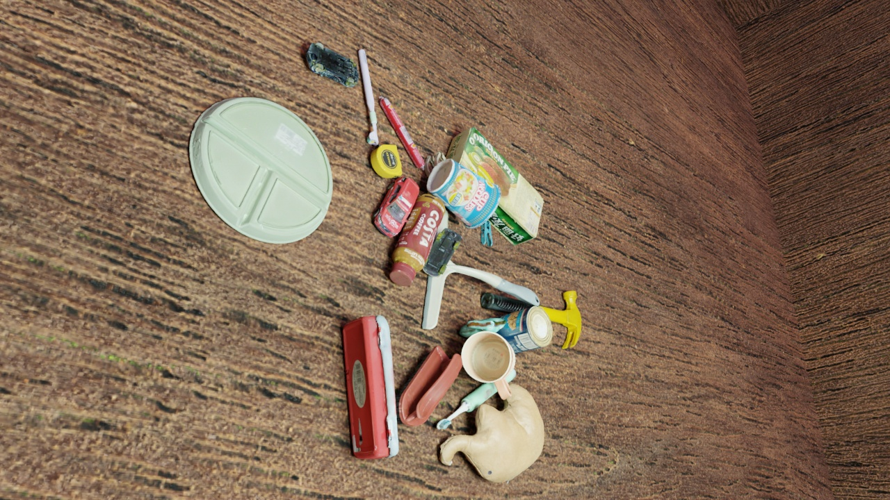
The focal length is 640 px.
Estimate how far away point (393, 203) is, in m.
1.068
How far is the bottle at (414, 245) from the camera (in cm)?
108.7
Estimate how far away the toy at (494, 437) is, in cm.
107.8
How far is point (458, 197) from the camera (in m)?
1.104
